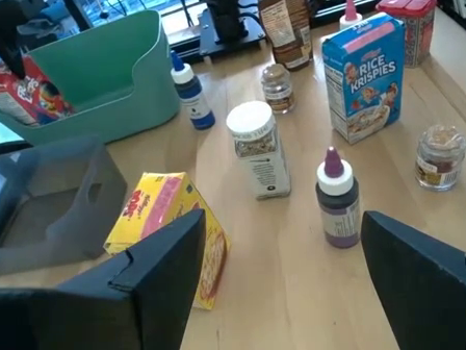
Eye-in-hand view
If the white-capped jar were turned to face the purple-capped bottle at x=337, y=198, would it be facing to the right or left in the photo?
right

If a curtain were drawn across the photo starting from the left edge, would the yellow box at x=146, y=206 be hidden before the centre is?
yes

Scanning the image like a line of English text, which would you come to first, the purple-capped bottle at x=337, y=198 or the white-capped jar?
the white-capped jar

